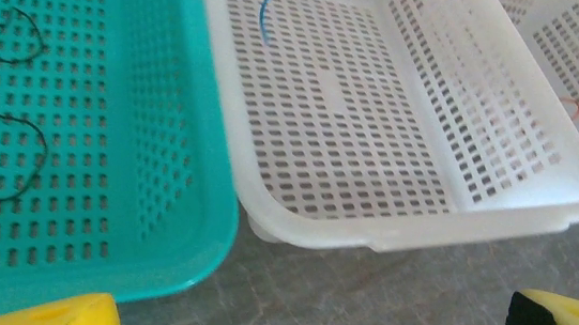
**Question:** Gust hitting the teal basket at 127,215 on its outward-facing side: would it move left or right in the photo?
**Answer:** right

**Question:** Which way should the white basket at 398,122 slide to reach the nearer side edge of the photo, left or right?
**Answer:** right

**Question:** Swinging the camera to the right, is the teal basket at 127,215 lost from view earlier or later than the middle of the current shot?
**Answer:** earlier

